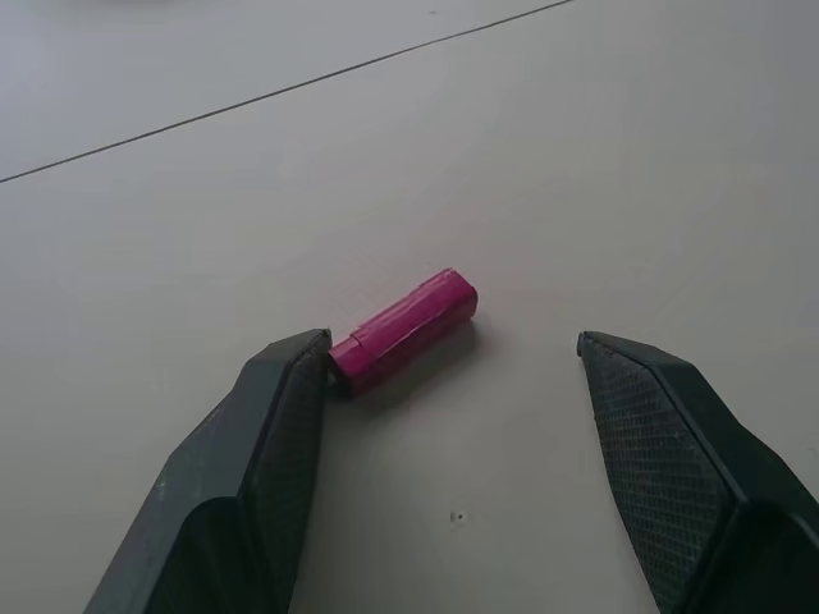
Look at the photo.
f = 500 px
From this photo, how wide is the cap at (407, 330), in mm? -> 11 millimetres
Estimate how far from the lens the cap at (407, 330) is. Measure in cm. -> 9.7 centimetres
